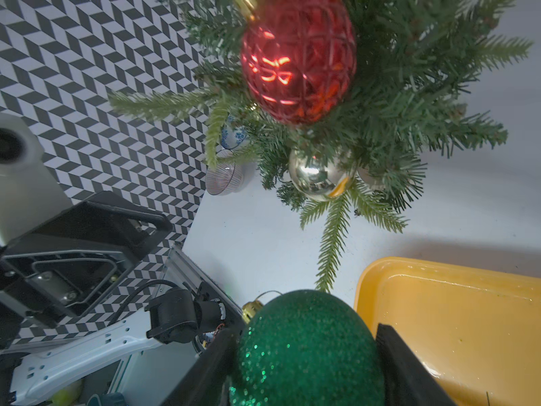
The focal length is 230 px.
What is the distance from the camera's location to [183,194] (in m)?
0.753

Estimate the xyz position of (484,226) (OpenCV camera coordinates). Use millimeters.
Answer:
(277, 28, 277)

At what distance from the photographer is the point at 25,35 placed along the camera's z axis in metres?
0.458

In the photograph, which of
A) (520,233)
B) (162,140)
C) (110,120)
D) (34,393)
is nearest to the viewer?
(520,233)

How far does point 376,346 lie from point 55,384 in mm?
483

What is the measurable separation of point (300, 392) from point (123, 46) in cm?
71.7

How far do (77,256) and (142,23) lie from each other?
0.618 meters

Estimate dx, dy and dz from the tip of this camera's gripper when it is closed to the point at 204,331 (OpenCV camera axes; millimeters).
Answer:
(-140, 186, 363)

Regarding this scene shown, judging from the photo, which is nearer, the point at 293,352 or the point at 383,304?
the point at 293,352

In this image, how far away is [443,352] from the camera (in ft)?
0.871

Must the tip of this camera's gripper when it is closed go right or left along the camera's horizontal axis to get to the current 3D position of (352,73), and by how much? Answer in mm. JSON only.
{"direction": "right", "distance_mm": 27}

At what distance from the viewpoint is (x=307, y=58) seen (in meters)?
0.092

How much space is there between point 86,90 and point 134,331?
0.491m

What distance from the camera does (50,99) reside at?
0.500 metres

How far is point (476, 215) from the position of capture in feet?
0.934

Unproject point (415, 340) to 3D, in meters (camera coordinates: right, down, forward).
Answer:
(0.192, 0.169, 0.285)

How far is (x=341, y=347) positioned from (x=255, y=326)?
0.029 metres

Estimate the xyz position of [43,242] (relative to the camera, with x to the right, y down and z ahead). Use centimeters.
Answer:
(-15.4, 2.5, 16.3)

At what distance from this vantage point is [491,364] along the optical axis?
239 mm

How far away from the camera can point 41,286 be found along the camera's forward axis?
0.169 metres

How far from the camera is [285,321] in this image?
2.88 inches

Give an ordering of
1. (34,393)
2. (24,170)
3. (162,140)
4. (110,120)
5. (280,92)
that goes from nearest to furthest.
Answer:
1. (280,92)
2. (24,170)
3. (34,393)
4. (110,120)
5. (162,140)

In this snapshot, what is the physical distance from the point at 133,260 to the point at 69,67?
551mm

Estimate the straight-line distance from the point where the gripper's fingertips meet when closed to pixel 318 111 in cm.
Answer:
9.4

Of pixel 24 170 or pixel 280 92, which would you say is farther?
pixel 24 170

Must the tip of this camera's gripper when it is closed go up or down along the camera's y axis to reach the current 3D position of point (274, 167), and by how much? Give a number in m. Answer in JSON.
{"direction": "up", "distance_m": 0.085}
